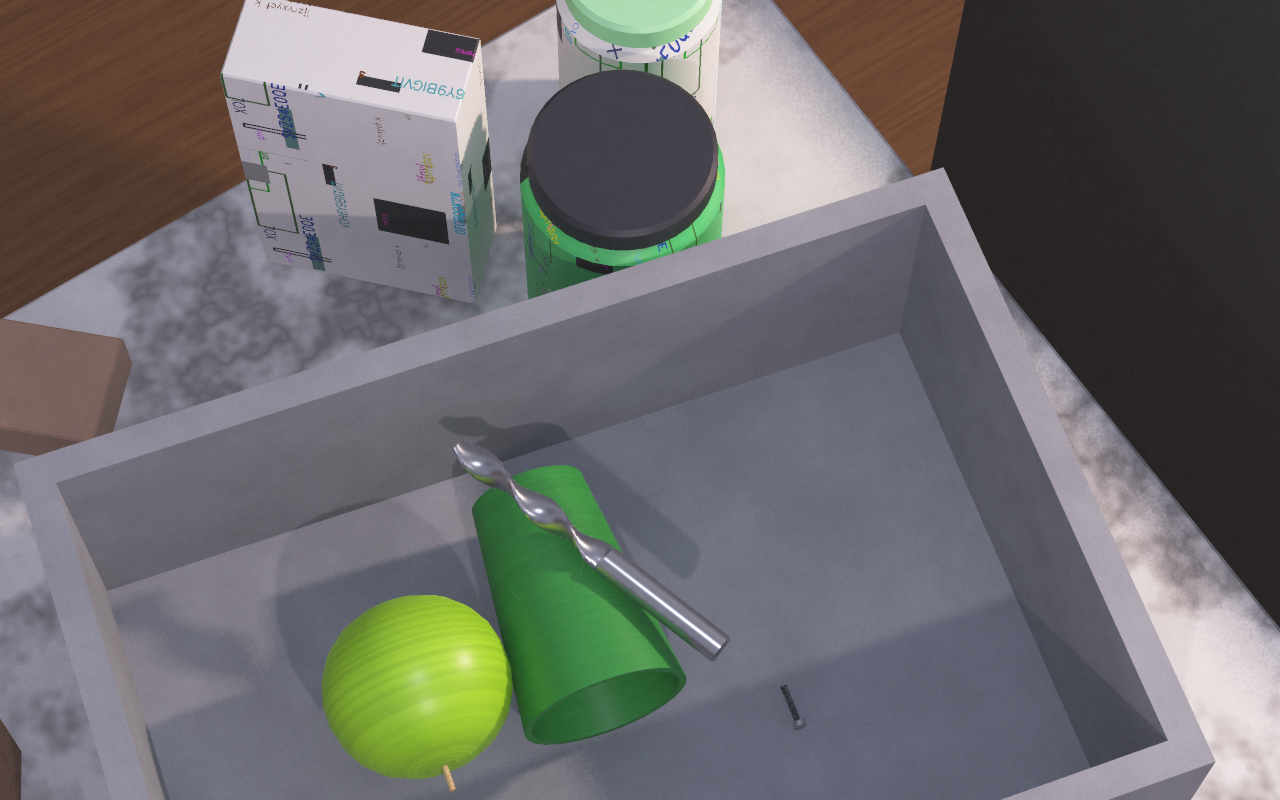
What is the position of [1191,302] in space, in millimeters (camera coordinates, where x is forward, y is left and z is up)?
(1554, -301, 53)

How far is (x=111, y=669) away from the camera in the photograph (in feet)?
3.423

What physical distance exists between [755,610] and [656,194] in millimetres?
187

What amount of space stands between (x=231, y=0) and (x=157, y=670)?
48.69 inches

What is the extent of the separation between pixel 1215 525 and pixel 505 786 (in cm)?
67.6

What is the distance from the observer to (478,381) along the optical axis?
3.689 ft

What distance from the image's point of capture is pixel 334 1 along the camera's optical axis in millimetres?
2315

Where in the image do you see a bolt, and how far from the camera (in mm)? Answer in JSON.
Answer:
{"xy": [793, 709], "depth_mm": 1156}

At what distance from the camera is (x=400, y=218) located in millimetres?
1178

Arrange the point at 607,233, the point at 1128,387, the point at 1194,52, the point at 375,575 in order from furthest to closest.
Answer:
the point at 1128,387, the point at 1194,52, the point at 375,575, the point at 607,233

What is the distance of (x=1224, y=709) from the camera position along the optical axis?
116.4 cm

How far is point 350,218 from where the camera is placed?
3.900 feet

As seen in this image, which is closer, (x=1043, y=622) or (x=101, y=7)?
(x=1043, y=622)

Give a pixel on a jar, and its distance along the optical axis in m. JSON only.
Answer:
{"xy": [617, 178], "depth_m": 1.108}

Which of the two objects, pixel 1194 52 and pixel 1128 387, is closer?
pixel 1194 52

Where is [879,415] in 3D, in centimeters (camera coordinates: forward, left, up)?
(121.4, -10.2, -0.7)

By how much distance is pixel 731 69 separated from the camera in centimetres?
128.7

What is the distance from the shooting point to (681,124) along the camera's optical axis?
1.118 metres

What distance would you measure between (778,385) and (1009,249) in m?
0.552
